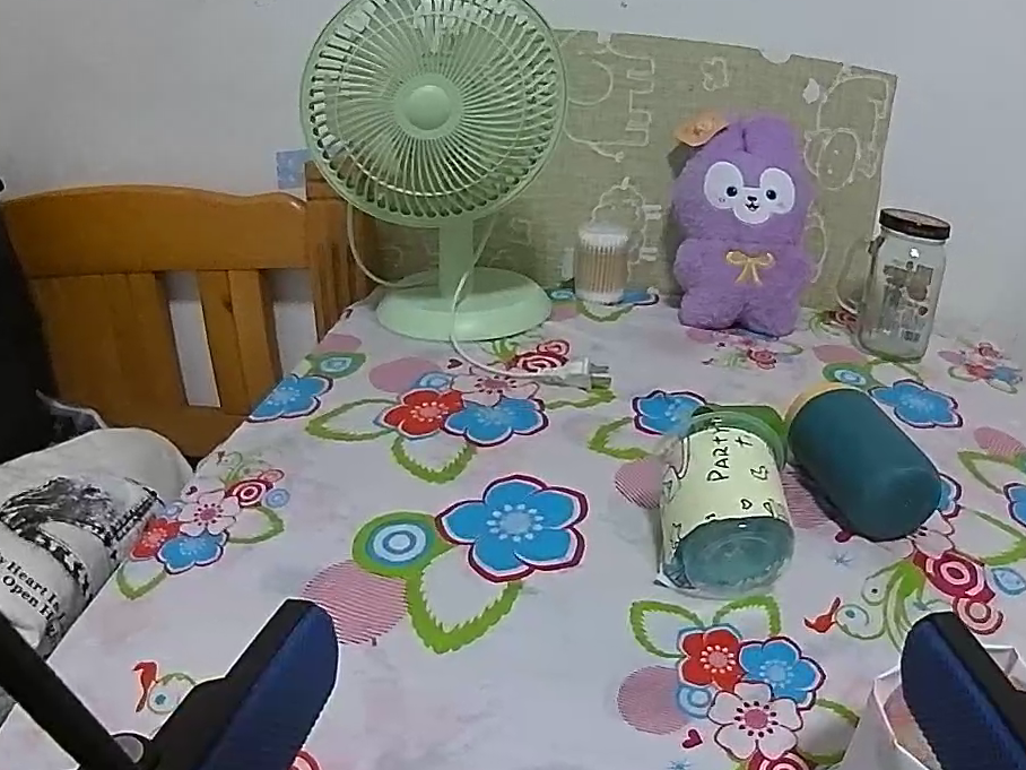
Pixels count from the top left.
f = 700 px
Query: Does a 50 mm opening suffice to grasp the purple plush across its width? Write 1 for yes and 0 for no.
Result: 0
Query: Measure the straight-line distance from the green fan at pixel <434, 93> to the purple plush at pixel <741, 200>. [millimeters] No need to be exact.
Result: about 317 mm
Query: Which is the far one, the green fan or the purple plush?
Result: the purple plush
